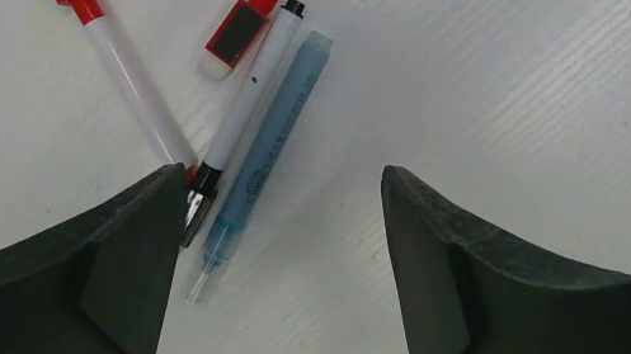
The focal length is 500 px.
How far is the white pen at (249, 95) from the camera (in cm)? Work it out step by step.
True size ≈ 9.7 cm
Endpoints: (185, 226), (296, 1)
Size in pixels = sqrt((296 - 185)^2 + (226 - 1)^2) = 251 px
Distance = focal length * true size / size in pixels = 500 * 9.7 / 251 = 19.3 cm
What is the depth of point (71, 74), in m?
0.20
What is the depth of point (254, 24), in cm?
18.3
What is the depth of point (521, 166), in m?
0.20
